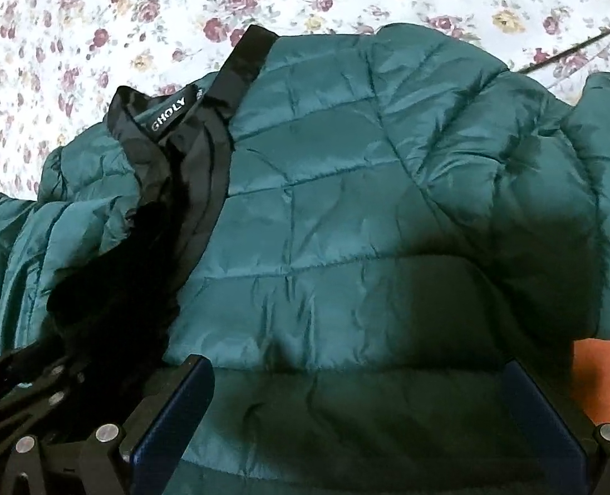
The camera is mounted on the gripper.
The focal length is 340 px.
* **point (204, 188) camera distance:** 8.4 inches.
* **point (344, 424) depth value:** 4.6 inches.
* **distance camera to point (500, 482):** 3.3 inches.
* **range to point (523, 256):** 4.2 inches.
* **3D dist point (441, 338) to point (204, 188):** 6.5 inches.
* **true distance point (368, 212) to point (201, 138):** 5.6 inches.
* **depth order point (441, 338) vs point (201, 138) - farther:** Point (201, 138).
